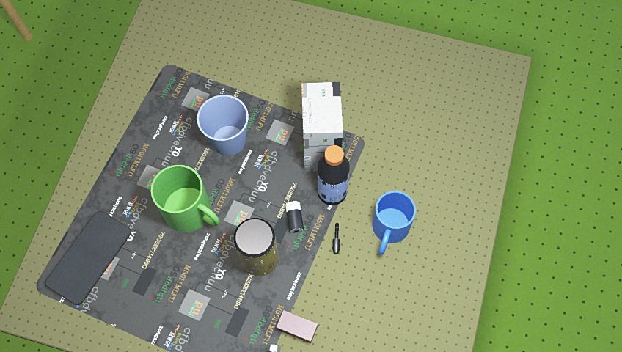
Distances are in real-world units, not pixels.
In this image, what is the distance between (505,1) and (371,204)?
1.31 metres

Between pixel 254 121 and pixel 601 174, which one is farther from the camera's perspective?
pixel 601 174

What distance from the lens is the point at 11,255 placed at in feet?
6.61

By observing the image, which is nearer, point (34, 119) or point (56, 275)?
point (56, 275)

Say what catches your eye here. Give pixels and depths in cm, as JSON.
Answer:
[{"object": "block", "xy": [297, 326], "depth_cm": 118.6}, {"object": "battery", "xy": [294, 217], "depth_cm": 125.2}]

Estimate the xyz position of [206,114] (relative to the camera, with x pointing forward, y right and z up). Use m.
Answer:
(1.282, -0.185, 0.109)

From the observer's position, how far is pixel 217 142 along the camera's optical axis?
1.25 meters

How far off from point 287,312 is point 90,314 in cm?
33.2

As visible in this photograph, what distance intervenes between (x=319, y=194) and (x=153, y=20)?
50.3cm

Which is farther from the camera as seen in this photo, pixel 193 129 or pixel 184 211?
pixel 193 129

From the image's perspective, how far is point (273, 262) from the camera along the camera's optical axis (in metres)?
1.20

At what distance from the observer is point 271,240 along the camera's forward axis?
3.729 ft

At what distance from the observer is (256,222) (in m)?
1.15

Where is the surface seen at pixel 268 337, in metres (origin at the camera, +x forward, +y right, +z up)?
(1.200, -0.071, -0.268)

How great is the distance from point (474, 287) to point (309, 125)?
0.39m

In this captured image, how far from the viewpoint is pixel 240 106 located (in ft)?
4.17

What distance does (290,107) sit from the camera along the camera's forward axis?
136.4 cm

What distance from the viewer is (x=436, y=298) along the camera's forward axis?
1.22 m
